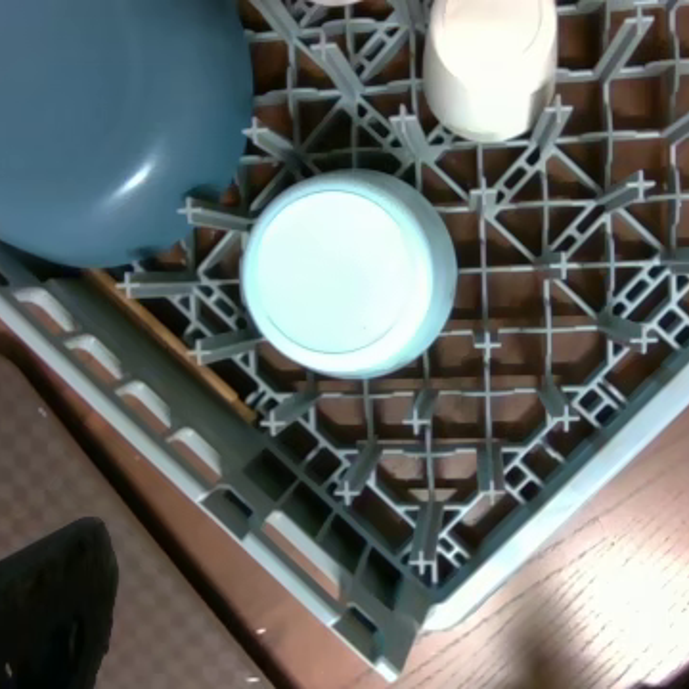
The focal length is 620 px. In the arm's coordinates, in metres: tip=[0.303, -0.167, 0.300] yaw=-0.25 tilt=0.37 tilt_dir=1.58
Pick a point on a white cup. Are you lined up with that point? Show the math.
White cup: at (488, 50)
Spot straight below the gripper: (459, 363)
Gap right in the picture ≈ 0.014 m
Gap up in the picture ≈ 0.154 m
Picture right, in the arm's axes = (cos(yaw), sin(yaw)) = (cos(-0.25), sin(-0.25)) = (0.969, -0.247)
Picture up, in the arm's axes = (-sin(yaw), cos(yaw)) = (0.247, 0.969)
Move = gap right · picture right + gap up · picture up = 0.014 · (0.969, -0.247) + 0.154 · (0.247, 0.969) = (0.052, 0.146) m
New position = tip + move = (0.303, -0.167) + (0.052, 0.146) = (0.355, -0.021) m
Distance to move = √(0.052² + 0.146²) = 0.155 m
Lined up (within 0.02 m)? 0.155 ≥ 0.02, so no
